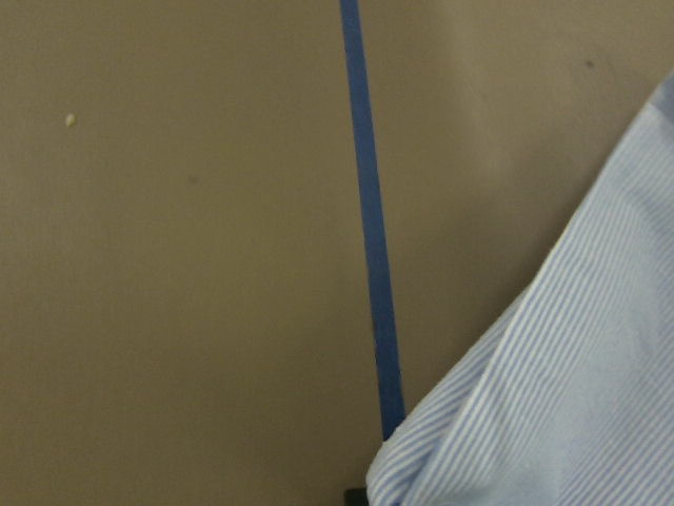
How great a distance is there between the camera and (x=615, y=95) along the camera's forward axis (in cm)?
25.0

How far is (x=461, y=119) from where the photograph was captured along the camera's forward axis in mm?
247

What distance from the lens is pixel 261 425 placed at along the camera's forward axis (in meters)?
0.204

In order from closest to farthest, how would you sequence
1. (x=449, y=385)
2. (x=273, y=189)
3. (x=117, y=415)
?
(x=449, y=385) < (x=117, y=415) < (x=273, y=189)

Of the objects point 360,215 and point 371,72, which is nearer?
point 360,215

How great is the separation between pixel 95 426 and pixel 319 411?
0.310ft

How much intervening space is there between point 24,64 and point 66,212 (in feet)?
0.310

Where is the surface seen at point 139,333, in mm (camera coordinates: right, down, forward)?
(-88, 34, 217)

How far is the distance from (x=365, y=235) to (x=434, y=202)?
0.120ft

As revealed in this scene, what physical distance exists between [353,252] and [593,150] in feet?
0.424

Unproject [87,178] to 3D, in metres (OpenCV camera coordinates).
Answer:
(-0.123, -0.038, 0.241)

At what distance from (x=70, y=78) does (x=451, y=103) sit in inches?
7.92

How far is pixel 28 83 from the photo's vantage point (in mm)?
259

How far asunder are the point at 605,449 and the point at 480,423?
0.064 m

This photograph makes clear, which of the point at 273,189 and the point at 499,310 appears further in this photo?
the point at 273,189

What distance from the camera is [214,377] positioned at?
211 mm

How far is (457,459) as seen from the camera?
176 millimetres

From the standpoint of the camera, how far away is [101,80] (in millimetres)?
259

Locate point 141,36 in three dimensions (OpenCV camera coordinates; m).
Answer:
(-0.107, -0.120, 0.267)

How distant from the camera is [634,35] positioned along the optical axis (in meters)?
0.261

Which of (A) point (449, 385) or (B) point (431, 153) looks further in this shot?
(B) point (431, 153)

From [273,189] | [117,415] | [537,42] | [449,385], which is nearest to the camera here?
[449,385]

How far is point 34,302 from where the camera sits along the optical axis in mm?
223
